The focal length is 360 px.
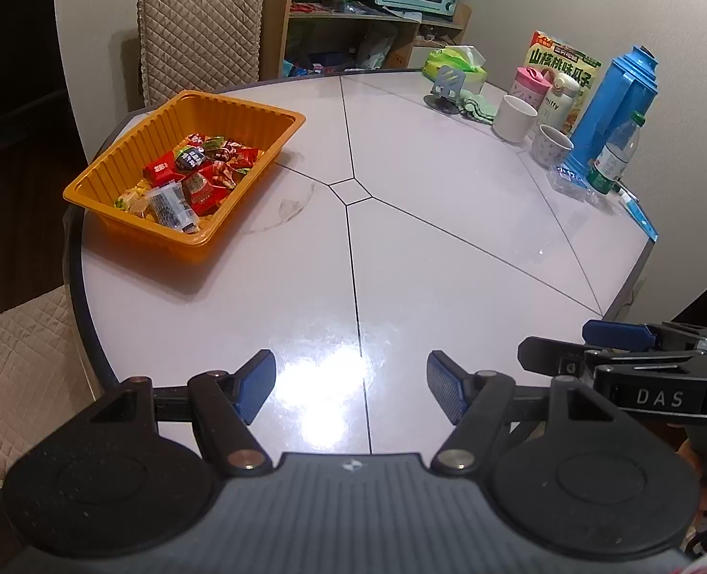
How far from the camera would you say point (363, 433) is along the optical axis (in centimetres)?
30.5

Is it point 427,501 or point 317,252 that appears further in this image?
point 317,252

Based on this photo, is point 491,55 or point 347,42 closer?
point 491,55

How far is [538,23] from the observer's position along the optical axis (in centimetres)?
98.4

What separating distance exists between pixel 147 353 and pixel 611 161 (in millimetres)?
811

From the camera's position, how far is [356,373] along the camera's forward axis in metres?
0.337

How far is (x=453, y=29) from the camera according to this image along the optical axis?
1291mm

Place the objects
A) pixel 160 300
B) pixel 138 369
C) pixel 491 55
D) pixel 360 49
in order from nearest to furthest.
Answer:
pixel 138 369
pixel 160 300
pixel 491 55
pixel 360 49

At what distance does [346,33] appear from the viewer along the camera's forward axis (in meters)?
1.375

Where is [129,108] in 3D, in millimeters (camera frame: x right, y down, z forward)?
(-932, -730, 1130)

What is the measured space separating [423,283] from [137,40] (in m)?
1.377

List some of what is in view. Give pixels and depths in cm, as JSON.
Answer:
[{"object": "snacks", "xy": [195, 177], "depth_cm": 39.2}, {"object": "orange tray", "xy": [121, 177], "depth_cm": 38.0}]

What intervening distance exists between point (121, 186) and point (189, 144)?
0.123m

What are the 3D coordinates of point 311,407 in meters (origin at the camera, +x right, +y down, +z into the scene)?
(-0.038, 0.110, 0.309)

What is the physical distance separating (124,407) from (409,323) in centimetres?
32.5

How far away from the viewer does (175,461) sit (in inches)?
2.21

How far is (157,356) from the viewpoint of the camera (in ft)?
0.991

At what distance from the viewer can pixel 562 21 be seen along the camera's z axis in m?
0.895
